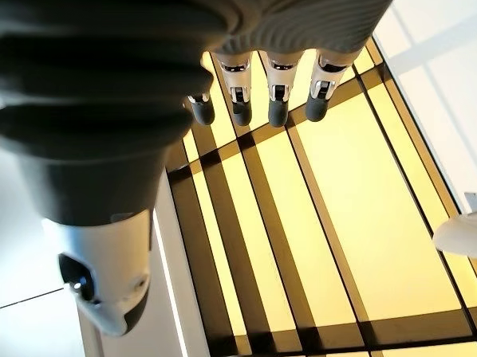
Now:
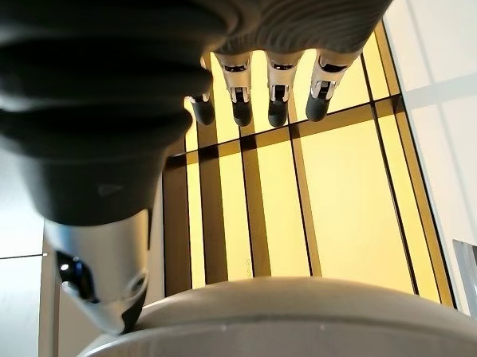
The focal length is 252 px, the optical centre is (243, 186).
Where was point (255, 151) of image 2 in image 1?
[255, 147]
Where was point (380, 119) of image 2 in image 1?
[369, 90]
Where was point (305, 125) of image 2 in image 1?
[298, 112]
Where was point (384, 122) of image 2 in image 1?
[374, 92]
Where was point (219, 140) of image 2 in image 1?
[218, 145]
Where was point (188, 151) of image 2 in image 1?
[190, 161]
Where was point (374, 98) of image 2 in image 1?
[359, 72]
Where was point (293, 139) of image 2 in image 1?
[288, 129]
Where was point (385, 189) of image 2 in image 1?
[389, 157]
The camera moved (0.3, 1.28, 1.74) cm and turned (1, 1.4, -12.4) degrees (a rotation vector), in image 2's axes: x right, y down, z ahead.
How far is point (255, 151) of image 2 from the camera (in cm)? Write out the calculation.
Same point in image 1: (255, 147)
Lens distortion: small
Corrected for the turn = (255, 147) rotated by (-1, -1.4, 12.4) degrees = (256, 154)
Parallax in y = 154 - 151 = 3 px, too small to triangulate
Depth by eye ~ 85.3 cm
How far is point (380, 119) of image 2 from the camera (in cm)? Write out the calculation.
Same point in image 1: (369, 90)
Lens distortion: small
Corrected for the turn = (369, 90) rotated by (-1, -1.4, 12.4) degrees = (378, 124)
Parallax in y = 124 - 119 = 5 px, too small to triangulate
Depth by eye ~ 72.6 cm
